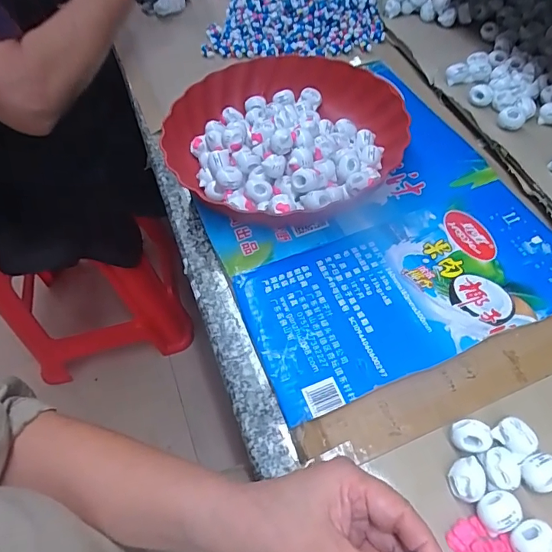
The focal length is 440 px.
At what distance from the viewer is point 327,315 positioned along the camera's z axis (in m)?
0.374

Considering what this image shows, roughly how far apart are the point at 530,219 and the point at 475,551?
0.292 meters

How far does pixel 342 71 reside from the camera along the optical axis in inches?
20.10

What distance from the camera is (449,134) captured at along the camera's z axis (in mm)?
502

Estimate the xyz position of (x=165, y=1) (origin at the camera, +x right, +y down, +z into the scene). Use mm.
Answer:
(-196, -487, 789)

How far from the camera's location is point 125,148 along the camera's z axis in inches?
26.57

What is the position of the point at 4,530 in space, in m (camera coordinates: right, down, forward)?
(-0.122, 0.115, 0.205)

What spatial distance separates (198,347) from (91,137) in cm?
89.9

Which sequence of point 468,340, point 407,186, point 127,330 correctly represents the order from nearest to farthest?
point 468,340 → point 407,186 → point 127,330

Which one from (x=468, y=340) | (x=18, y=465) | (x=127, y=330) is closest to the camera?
(x=18, y=465)

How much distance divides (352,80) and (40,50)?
0.469m

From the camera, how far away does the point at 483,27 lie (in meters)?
0.564

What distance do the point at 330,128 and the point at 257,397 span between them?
299mm

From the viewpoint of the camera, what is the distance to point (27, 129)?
57.3 centimetres

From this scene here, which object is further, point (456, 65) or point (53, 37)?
point (53, 37)

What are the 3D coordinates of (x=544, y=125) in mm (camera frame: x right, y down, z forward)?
(287, -160, 464)

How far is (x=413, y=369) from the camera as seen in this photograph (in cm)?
34.0

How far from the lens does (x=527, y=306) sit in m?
0.361

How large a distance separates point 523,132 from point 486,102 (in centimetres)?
5.3

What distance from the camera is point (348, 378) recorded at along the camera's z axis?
33.9cm

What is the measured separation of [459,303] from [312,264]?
13.1 cm

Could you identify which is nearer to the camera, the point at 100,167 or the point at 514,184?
the point at 514,184

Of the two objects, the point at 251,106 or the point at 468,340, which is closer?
the point at 468,340
